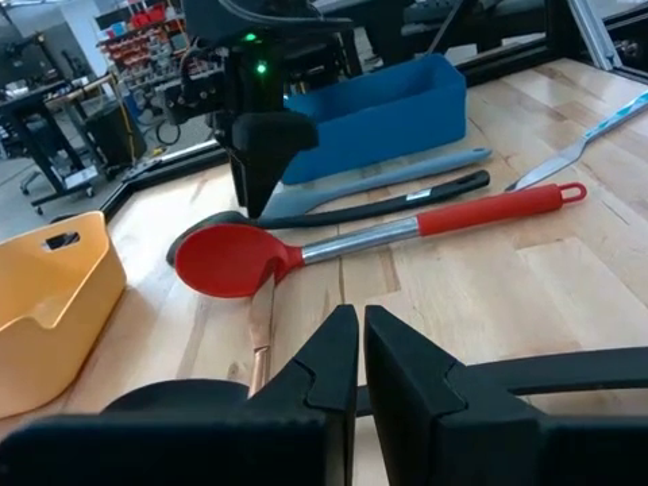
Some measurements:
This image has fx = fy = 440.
The gripper tips — how far from the red spoon? Round it. Reply in plain English. It measures 29 centimetres.
